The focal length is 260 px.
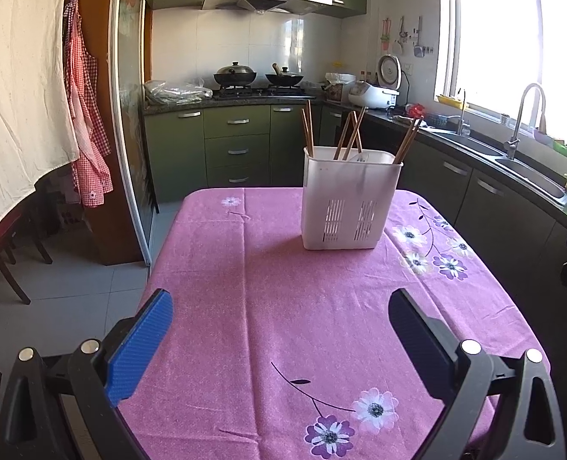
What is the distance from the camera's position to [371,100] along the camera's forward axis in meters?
1.463

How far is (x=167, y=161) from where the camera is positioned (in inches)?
65.30

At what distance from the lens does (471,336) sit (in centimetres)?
27.8

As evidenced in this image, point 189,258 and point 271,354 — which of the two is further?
point 189,258

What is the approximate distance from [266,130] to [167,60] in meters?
1.052

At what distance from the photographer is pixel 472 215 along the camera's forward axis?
84.8cm

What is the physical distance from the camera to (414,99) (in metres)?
1.557

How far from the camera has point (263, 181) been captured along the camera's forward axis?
2010mm

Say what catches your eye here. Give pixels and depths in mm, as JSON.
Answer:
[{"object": "pink tablecloth", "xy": [283, 303], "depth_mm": 339}]

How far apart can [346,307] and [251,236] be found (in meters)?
0.209

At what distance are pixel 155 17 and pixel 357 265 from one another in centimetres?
231.4

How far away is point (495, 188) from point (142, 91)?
6.850 feet

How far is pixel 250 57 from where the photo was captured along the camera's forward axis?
6.148 ft

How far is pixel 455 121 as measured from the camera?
47.37 inches

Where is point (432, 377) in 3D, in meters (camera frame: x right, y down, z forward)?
(0.050, 0.050, 0.068)

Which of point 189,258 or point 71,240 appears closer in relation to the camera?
point 189,258

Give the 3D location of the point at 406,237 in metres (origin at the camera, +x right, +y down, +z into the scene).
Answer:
(0.239, 0.016, 0.474)

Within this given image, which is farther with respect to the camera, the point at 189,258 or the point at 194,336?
the point at 189,258
